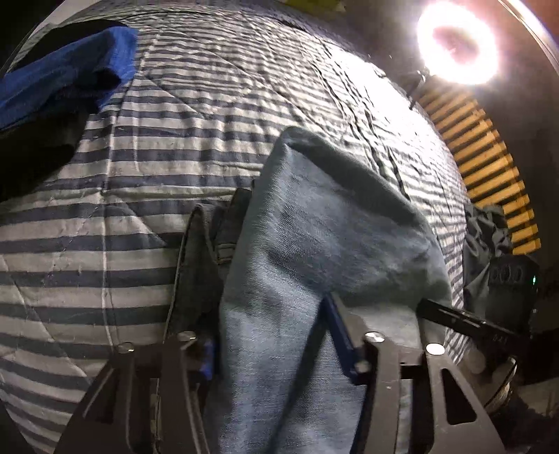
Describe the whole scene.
A gripper is at the bottom of the view, over a piece of grayish-blue fabric lying on a striped, quilted cover. Dark and blue fabric sits at the upper left, and a bright ring-shaped light and a slatted wooden piece are at the upper right. Another dark mechanical device is visible at the right edge.

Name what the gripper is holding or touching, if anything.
Grayish-blue fabric

depth of the spot at (x=314, y=244)
115 mm or so.

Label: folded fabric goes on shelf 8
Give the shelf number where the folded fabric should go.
The folded fabric should go on shelf 8.

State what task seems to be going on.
Folding or handling clothes

